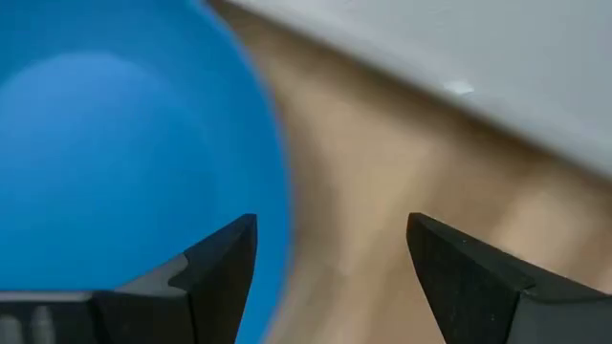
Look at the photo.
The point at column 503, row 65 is 0.0 cm above the table.
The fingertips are 4.3 cm off the table.
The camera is 15.3 cm above the table.
